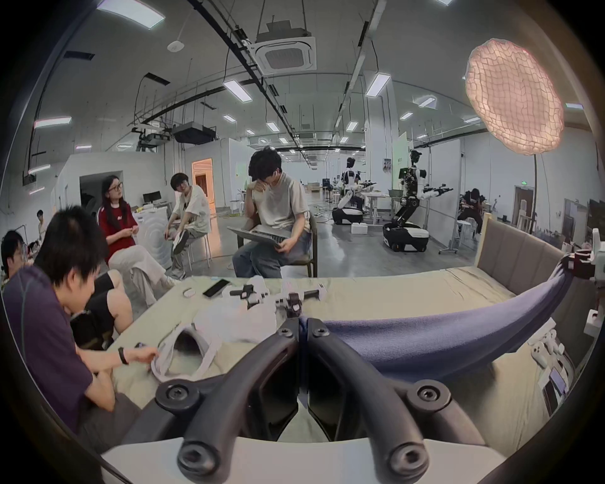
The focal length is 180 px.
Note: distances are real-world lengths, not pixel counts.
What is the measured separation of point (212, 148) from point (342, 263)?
6705mm

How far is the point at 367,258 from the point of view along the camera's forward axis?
7.507 feet

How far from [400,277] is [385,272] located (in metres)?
1.10

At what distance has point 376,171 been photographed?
16.840ft

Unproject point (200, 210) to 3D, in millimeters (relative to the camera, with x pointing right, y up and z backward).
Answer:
(-1184, 369, -1832)

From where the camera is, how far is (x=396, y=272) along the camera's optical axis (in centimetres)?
188.1

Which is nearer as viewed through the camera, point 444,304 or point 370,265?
point 444,304

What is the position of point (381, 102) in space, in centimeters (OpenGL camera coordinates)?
(261.4, 465.1, -435.3)

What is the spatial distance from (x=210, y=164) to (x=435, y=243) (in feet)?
24.87

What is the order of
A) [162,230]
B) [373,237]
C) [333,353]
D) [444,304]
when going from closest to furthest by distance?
[333,353] < [444,304] < [162,230] < [373,237]

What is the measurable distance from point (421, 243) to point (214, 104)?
763.7 cm

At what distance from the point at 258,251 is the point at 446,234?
2950 mm

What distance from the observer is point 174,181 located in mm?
1559

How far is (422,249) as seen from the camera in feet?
7.68

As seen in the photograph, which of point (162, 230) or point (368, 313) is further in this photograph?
point (162, 230)

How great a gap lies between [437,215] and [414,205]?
2.639 feet

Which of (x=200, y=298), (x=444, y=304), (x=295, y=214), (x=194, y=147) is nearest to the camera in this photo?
(x=444, y=304)

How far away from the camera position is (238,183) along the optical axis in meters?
6.49

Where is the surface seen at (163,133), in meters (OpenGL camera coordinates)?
(-5.284, 4.138, -4.515)

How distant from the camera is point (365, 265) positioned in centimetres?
211.4

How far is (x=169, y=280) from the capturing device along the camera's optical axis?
4.389 ft

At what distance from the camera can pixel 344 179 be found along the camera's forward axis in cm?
386.0

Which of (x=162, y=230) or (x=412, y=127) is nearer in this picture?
(x=162, y=230)
